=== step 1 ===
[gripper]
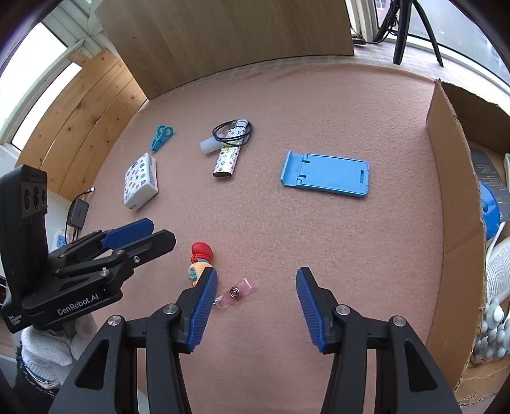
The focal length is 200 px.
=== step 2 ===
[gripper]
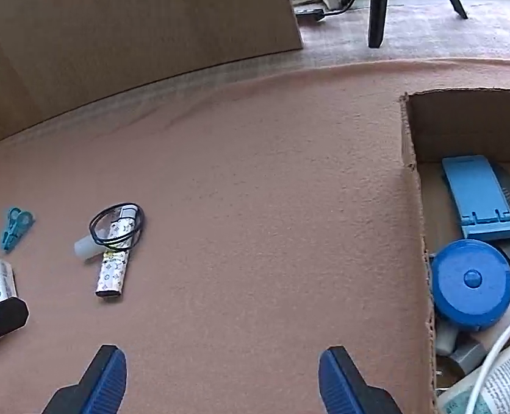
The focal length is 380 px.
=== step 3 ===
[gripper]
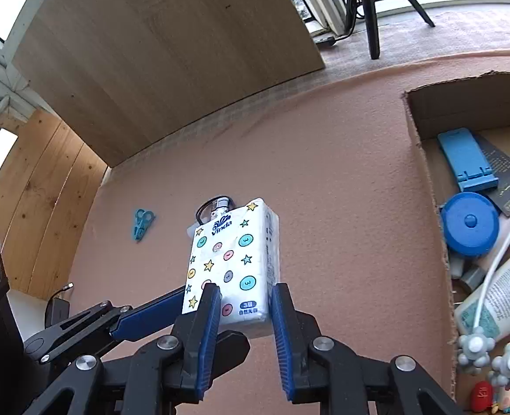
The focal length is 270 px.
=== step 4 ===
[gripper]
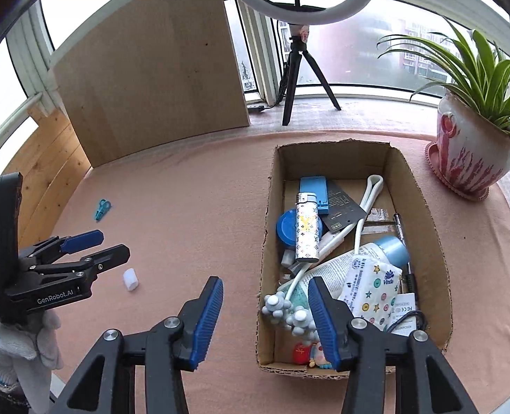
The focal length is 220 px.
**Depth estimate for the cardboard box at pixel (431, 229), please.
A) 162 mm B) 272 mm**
A)

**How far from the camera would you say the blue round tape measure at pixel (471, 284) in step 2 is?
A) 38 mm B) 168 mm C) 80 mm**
B)

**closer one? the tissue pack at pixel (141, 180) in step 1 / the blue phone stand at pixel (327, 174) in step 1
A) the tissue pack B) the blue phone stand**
B)

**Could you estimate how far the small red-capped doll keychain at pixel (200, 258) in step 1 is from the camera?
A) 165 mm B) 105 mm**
A)

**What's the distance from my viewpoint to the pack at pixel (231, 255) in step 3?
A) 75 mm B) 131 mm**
B)

